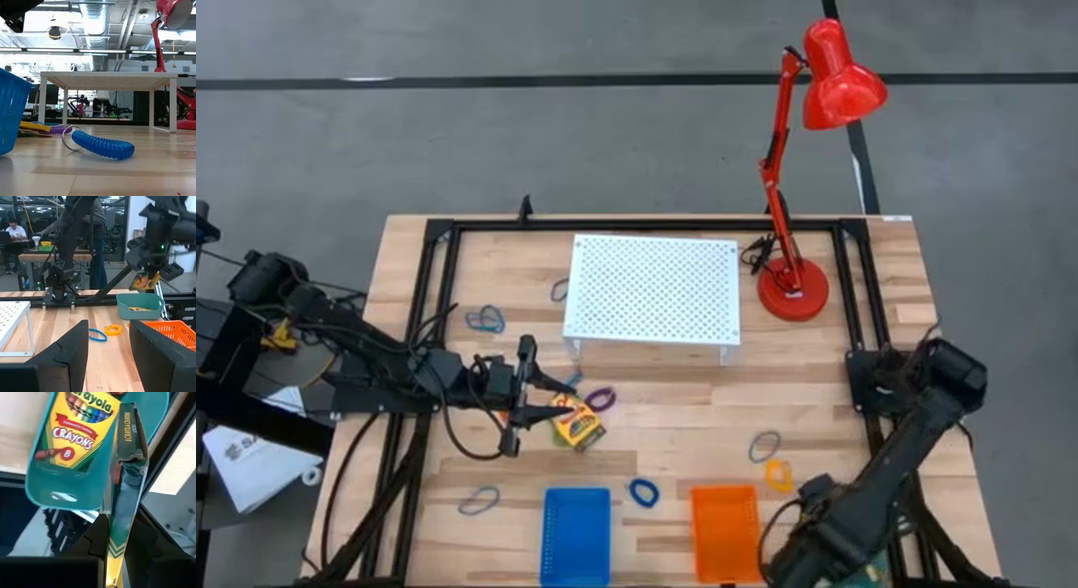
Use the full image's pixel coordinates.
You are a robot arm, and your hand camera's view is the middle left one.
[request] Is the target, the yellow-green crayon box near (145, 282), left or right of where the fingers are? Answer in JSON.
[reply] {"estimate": "right"}
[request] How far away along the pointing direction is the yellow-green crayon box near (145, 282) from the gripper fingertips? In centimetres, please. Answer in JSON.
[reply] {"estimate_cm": 37.8}
